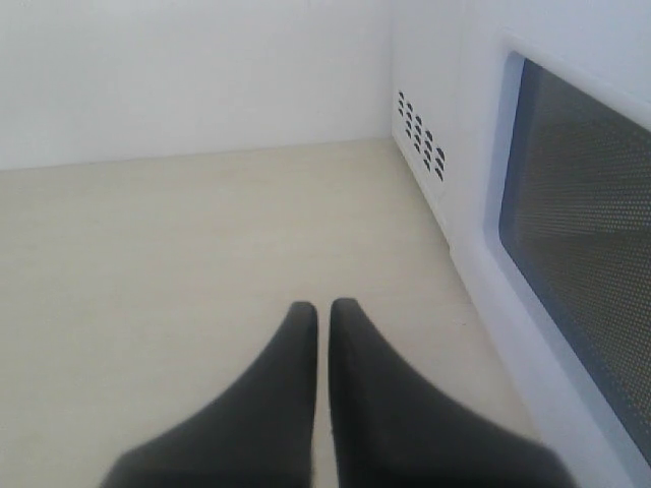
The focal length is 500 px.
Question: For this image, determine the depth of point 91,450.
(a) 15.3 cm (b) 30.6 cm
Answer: b

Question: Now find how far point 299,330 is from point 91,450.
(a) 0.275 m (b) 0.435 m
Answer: a

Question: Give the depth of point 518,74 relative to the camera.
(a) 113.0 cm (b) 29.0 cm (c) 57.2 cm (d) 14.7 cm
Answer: b

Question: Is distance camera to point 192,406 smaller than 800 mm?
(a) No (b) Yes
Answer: b

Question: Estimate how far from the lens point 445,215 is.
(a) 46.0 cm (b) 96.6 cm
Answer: a

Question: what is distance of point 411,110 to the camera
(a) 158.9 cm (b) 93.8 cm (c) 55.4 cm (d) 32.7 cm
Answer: c

